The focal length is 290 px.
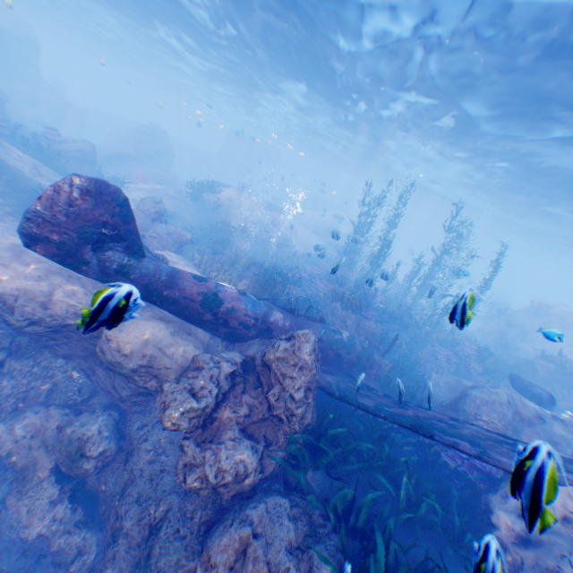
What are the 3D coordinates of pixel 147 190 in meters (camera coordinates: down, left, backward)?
(-6.52, 9.44, -19.42)

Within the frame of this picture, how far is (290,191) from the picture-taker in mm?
47906

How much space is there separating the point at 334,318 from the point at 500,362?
37.3 ft

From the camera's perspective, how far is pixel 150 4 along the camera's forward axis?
1975 cm

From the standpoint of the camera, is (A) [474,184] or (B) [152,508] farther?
(A) [474,184]

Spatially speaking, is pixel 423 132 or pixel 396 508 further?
pixel 423 132

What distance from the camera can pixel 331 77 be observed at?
18859 mm

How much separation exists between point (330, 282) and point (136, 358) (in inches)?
525

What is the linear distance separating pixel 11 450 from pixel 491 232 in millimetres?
59754

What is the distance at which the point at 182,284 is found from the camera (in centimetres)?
672

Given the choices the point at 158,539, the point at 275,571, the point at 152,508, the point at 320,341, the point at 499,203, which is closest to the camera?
the point at 275,571

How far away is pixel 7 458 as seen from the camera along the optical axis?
271 inches

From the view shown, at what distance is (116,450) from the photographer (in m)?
6.57

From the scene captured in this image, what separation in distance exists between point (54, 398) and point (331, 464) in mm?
7351

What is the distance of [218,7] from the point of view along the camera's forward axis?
16.5 metres

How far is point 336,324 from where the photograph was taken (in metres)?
13.2

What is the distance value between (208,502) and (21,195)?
12218 millimetres

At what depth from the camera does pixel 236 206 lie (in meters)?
22.3

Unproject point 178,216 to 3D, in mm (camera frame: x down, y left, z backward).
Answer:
(-4692, 7202, -19125)

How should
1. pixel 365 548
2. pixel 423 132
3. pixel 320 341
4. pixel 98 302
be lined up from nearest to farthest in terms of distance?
pixel 98 302 → pixel 365 548 → pixel 320 341 → pixel 423 132

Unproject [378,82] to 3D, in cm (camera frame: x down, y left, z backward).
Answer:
(-1209, -545, -1700)

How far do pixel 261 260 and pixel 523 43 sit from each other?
1504 centimetres

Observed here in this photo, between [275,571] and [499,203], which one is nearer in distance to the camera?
[275,571]
